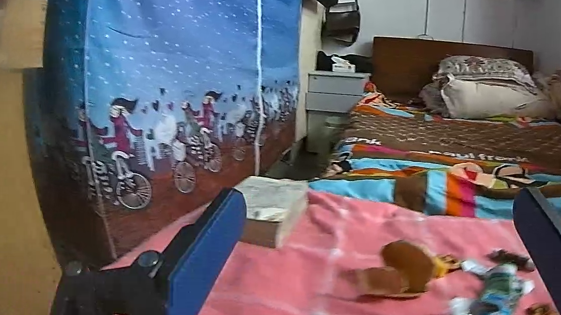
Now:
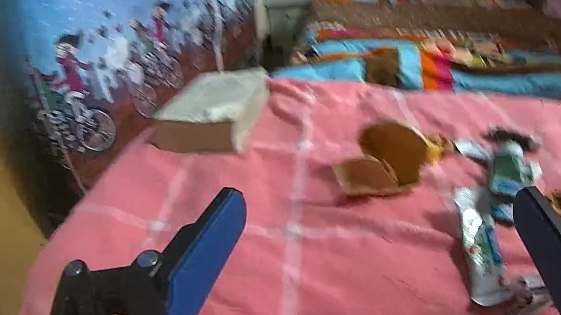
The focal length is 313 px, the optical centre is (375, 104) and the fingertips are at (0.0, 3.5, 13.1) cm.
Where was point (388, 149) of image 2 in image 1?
[403, 263]
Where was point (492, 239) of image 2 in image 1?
out of view
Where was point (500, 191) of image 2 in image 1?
[489, 302]
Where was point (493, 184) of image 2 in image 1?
[484, 296]
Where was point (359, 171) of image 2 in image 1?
[377, 278]
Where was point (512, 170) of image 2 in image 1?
[503, 285]
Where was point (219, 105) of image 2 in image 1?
[266, 207]
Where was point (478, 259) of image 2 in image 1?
out of view
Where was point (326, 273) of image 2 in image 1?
out of view
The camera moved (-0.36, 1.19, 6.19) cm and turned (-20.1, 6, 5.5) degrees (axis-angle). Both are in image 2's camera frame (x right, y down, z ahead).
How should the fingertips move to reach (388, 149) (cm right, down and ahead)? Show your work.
In image 1: (403, 263)
Lens distortion: too large to triangulate
Depth by eye: about 21.1 cm
Right of the camera = (x - centre x) * depth / focal length = (388 - 375) * 21.1 / 313 = 0.9 cm
Down from the camera = (y - centre y) * depth / focal length = (149 - 104) * 21.1 / 313 = 3.0 cm
Offset = (right, down, depth) - fingertips = (0.9, 3.0, 21.1) - (0.0, 3.5, 13.1) = (0.9, -0.5, 8.0) cm
Would the fingertips close on that exact spot? no
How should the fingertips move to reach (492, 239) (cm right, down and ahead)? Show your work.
In image 1: out of view, so can't triangulate
Depth by eye: about 16.1 cm
Right of the camera: about 6.8 cm
Down from the camera: about 7.9 cm
Offset = (right, down, depth) - fingertips = (6.8, 7.9, 16.1) - (0.0, 3.5, 13.1) = (6.8, 4.4, 3.0) cm
Would the fingertips close on that exact spot? no
